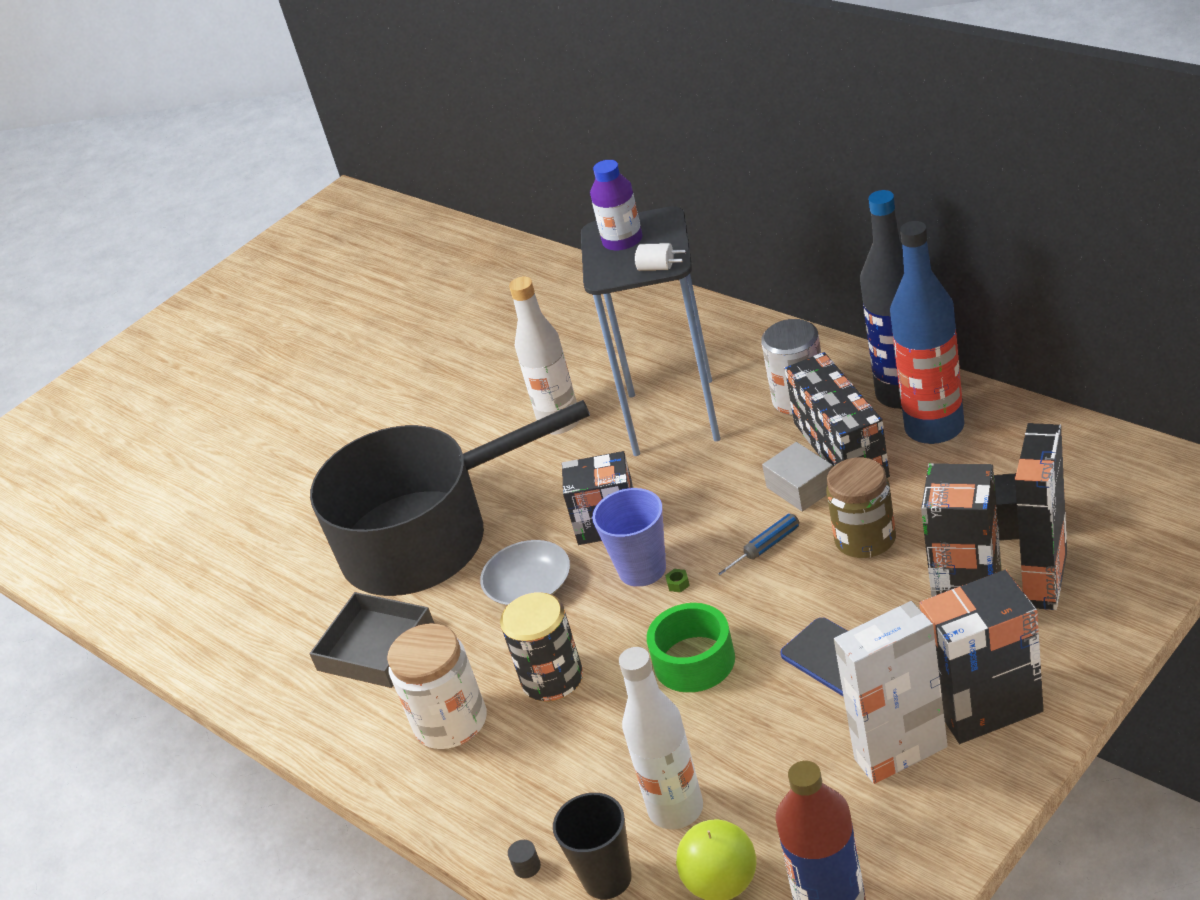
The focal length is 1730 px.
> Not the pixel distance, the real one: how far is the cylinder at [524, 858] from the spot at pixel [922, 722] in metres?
0.43 m
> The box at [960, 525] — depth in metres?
1.84 m
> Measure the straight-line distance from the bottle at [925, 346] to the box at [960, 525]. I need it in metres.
0.32 m
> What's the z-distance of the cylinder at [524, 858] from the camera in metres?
1.79 m
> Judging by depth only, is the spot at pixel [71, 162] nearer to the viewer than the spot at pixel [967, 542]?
nope
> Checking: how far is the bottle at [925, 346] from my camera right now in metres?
2.09 m
